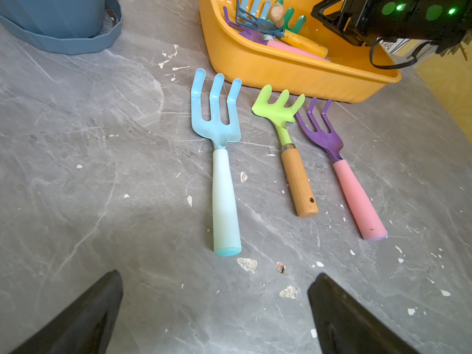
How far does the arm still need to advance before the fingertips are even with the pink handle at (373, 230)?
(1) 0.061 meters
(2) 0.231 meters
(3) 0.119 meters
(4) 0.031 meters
(3)
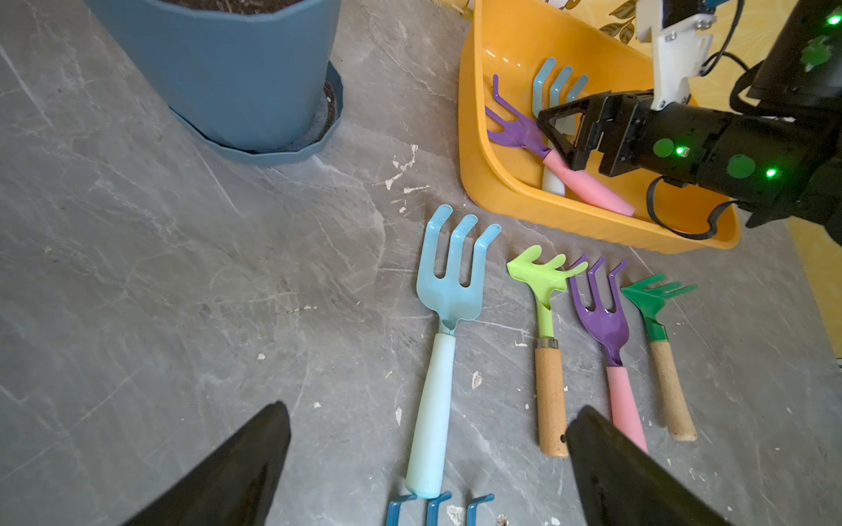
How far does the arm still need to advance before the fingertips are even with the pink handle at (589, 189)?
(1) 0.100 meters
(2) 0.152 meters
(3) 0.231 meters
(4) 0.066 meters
(3)
